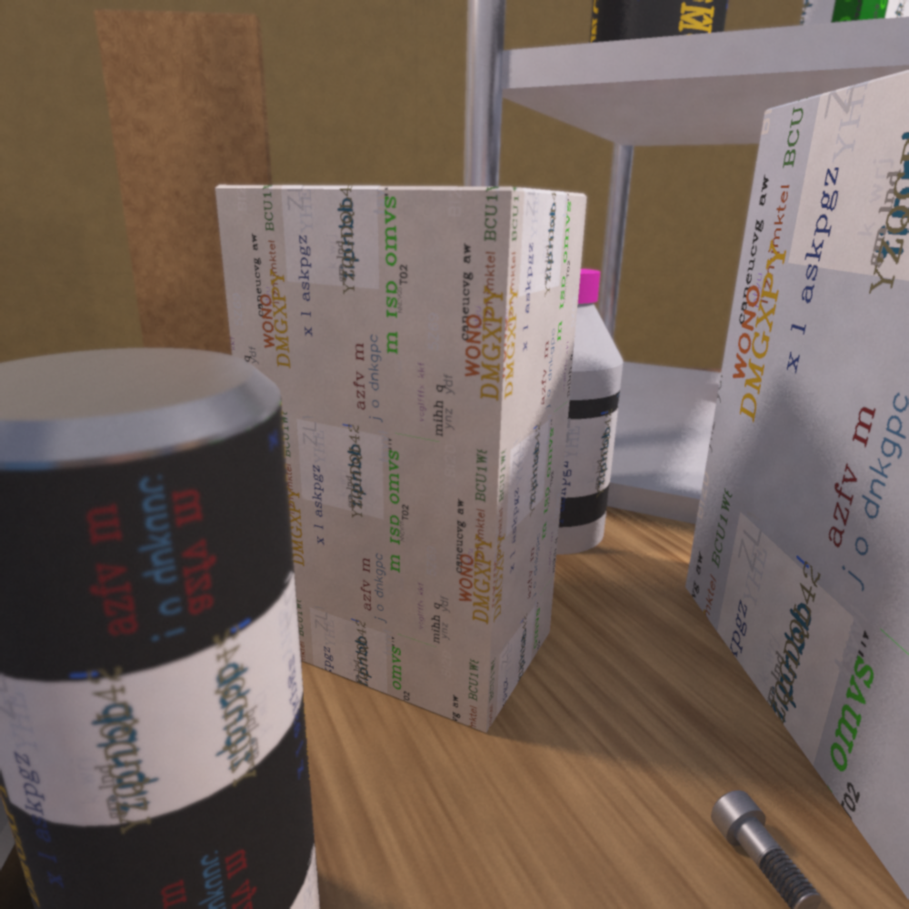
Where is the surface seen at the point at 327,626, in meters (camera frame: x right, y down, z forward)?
(-0.045, 0.061, 0.232)

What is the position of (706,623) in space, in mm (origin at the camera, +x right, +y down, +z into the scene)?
(105, 70, 273)

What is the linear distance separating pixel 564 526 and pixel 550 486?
97 mm

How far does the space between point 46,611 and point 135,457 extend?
0.080 feet

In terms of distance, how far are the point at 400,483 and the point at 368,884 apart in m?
0.10

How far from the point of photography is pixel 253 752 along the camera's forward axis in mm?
110

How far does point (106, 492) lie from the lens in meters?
0.08

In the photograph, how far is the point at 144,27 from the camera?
1181mm

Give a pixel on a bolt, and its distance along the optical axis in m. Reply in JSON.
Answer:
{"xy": [763, 848], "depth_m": 0.166}

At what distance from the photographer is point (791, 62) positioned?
278 millimetres

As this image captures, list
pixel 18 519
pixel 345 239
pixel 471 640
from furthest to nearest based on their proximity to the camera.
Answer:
1. pixel 471 640
2. pixel 345 239
3. pixel 18 519

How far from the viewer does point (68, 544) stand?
84 millimetres

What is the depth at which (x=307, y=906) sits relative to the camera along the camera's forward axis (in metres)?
0.14

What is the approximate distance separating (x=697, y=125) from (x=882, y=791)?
0.43 m

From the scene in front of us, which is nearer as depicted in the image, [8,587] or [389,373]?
[8,587]

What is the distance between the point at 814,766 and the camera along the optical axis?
0.660ft

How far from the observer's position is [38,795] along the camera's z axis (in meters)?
0.10

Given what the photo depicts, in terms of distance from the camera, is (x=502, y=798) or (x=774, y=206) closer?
(x=502, y=798)
